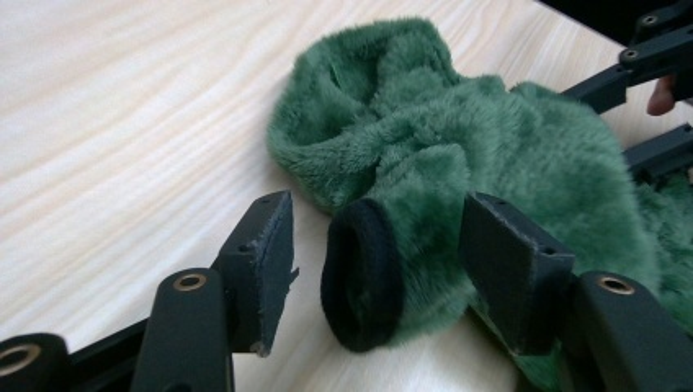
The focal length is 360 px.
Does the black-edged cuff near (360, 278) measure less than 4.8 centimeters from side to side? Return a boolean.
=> True
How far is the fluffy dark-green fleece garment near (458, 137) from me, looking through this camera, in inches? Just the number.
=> 5.6
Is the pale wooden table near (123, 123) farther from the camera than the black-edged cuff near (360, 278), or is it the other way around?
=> pale wooden table
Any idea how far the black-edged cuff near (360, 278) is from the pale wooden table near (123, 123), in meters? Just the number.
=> 0.143
